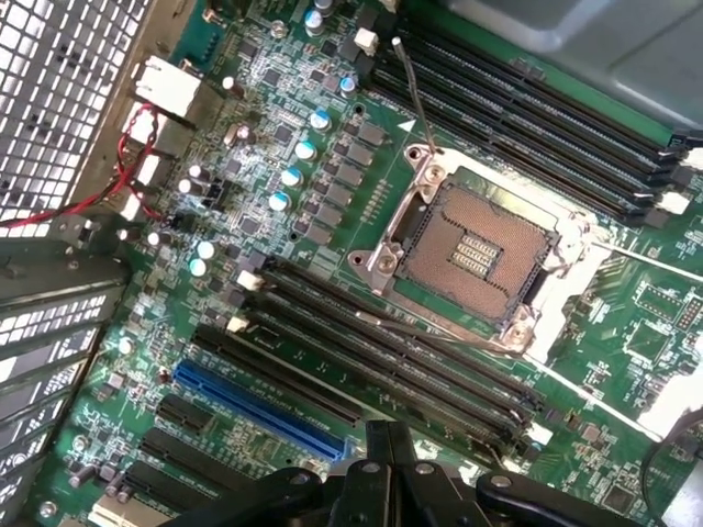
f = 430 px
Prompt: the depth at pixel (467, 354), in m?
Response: 0.208 m.

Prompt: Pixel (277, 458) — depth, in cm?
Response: 21.9 cm.

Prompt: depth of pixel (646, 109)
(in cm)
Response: 18.9 cm.

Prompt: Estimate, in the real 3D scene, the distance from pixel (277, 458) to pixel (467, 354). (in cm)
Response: 10.9 cm.

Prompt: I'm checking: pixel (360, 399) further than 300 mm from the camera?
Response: No.

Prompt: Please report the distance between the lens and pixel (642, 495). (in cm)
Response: 21.0 cm.

